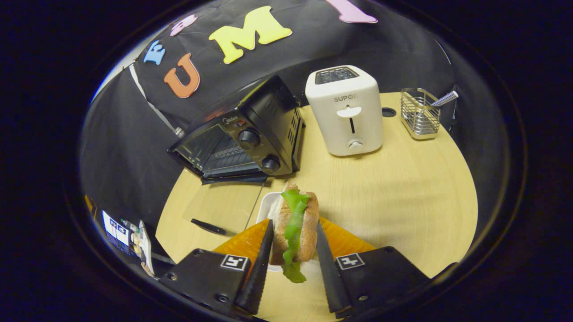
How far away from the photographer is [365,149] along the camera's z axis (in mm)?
267

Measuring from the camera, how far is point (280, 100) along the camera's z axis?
11.41 inches

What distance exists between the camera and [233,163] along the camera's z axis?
1.226ft

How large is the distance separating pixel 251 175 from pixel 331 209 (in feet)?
0.683

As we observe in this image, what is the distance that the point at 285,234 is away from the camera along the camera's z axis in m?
0.117

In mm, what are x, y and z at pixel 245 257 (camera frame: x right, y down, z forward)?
(-27, 65, 68)

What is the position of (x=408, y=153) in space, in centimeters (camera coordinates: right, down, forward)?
(26.0, -2.7, 22.8)

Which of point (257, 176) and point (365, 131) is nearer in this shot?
point (365, 131)

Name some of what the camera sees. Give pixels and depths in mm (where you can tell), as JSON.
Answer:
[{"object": "oven", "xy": [251, 134], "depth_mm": 214}, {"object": "small white plate", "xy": [266, 208]}, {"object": "white toaster", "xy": [346, 112], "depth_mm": 205}, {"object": "wire basket", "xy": [419, 117]}]

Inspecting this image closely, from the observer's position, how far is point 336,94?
0.189 metres

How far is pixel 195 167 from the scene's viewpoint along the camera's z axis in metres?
0.375

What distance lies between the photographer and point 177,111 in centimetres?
69.5

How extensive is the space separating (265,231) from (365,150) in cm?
26.1

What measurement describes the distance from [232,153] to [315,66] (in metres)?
0.472

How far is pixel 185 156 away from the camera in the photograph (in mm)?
347

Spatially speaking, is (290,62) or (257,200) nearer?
(257,200)

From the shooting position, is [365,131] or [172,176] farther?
[172,176]

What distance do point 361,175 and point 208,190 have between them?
1.559 ft
